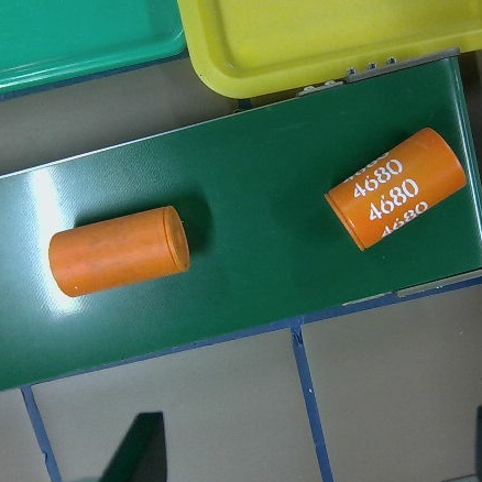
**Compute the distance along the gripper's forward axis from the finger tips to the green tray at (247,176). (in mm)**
209 mm

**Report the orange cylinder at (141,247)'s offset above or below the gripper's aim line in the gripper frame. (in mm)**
up by 31 mm

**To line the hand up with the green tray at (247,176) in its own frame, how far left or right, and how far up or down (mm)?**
left by 35 mm / up by 77 mm

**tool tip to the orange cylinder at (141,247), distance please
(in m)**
0.21 m

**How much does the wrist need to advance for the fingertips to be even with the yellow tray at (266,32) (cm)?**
27 cm

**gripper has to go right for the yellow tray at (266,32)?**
no

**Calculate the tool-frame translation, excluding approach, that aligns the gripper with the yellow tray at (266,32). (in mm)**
left by 23 mm / up by 191 mm

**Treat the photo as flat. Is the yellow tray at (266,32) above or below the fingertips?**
above

